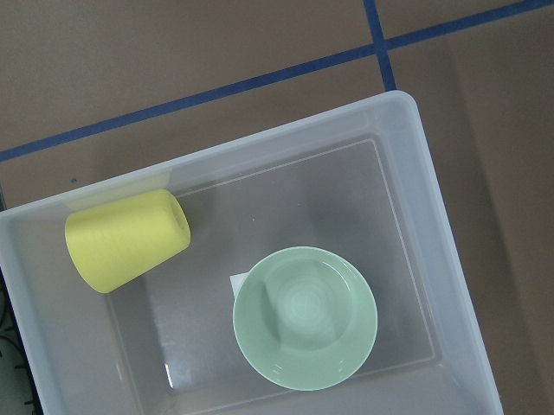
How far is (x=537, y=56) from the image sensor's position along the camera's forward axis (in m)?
0.352

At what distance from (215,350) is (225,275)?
0.074 metres

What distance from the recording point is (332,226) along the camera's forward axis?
37.4 cm

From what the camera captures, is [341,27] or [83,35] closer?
[341,27]

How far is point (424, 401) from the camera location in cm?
36.1

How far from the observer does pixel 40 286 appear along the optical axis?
1.067 ft

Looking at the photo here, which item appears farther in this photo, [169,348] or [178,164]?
[169,348]

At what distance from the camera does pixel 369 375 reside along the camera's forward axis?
374 mm

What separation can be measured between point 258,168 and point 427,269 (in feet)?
0.583

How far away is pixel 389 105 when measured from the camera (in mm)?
283

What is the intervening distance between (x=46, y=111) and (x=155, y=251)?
0.197 m

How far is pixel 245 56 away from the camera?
379 millimetres

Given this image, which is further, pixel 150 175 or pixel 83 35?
pixel 83 35

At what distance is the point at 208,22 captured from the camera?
1.253ft

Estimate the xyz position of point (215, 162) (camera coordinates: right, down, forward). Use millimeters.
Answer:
(-48, -38, 316)

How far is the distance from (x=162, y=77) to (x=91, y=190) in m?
0.151

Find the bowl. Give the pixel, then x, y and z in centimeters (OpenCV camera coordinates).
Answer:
[305, 318], at (2.7, 10.1, 37.5)

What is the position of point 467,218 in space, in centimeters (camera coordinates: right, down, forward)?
(17.1, 0.8, 36.2)

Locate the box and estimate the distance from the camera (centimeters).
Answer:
(430, 226), 29.9 centimeters
